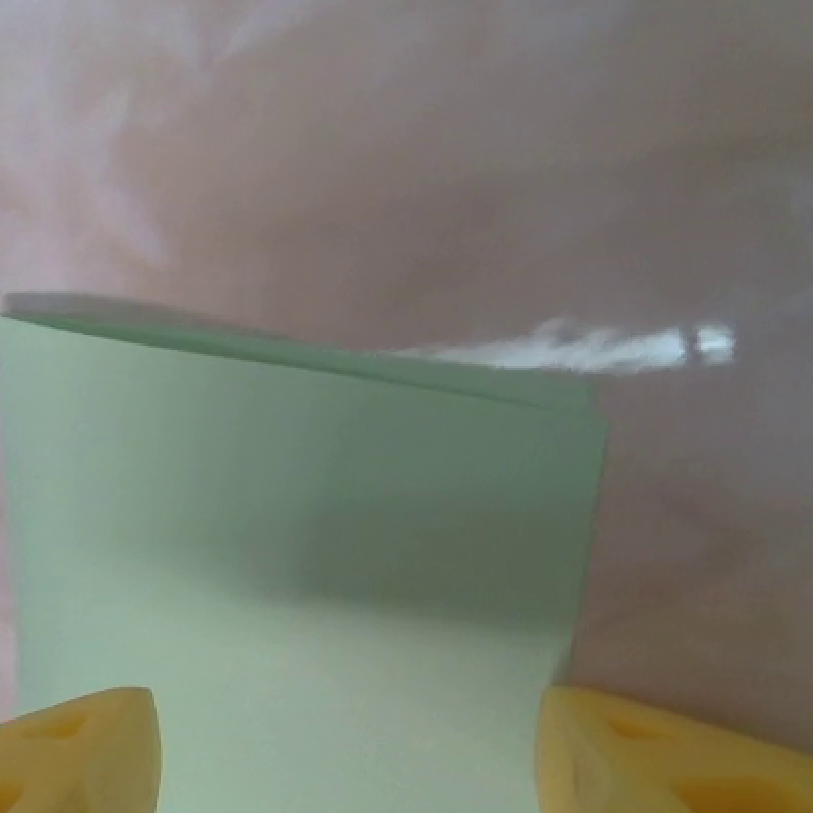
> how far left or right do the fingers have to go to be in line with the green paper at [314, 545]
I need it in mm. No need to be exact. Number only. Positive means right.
-5
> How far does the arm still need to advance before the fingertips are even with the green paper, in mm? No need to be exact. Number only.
20
